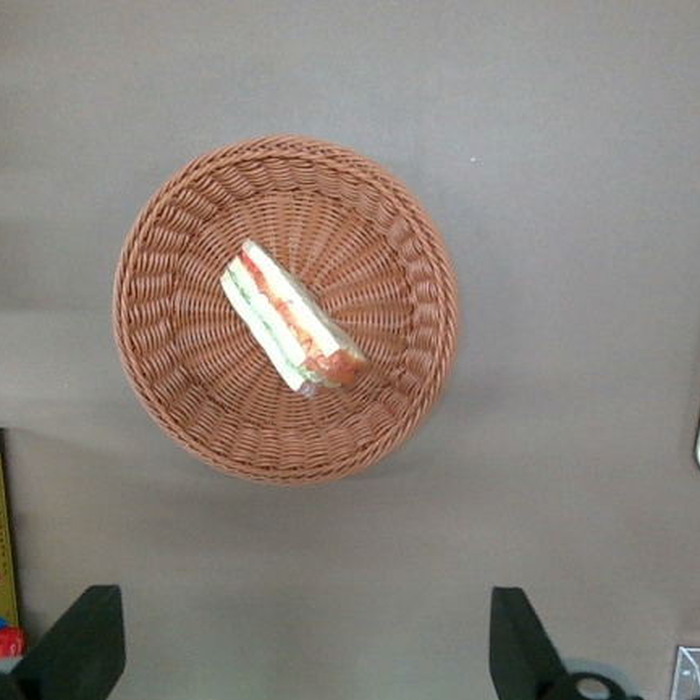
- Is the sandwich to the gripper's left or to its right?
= left
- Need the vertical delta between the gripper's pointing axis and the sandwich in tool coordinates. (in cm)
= 5.9 up
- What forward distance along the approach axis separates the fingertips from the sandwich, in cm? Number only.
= 33.5
